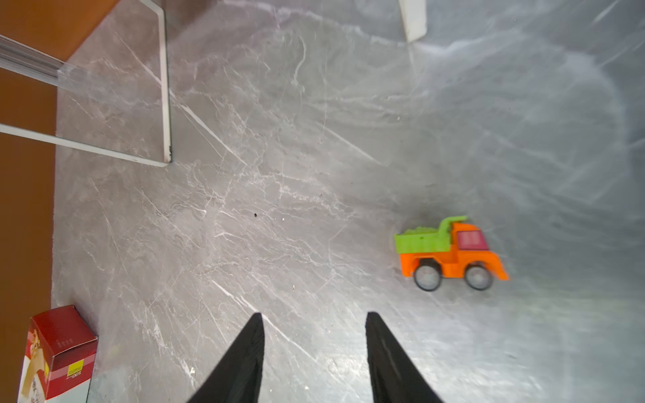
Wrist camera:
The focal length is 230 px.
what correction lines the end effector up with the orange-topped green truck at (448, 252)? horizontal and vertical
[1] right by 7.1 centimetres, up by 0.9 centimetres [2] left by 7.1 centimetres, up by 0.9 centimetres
1

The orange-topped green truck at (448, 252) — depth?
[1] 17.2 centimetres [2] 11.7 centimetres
2

